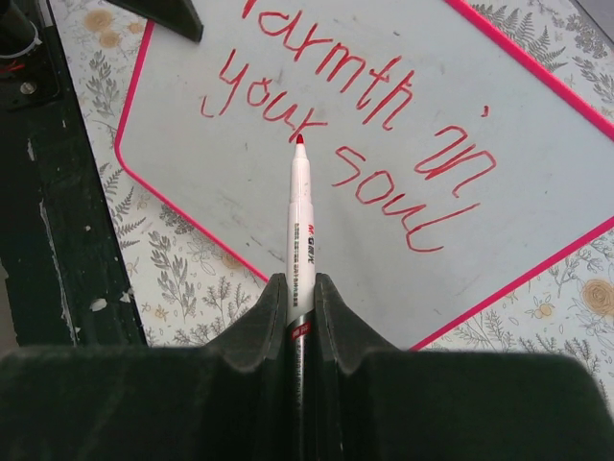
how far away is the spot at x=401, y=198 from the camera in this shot 27.0 cm
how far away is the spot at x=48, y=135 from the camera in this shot 46.3 cm
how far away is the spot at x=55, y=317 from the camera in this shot 39.3 cm
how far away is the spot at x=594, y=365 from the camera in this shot 38.9 cm
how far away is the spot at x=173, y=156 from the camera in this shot 34.2 cm
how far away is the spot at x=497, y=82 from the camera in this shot 21.7 cm
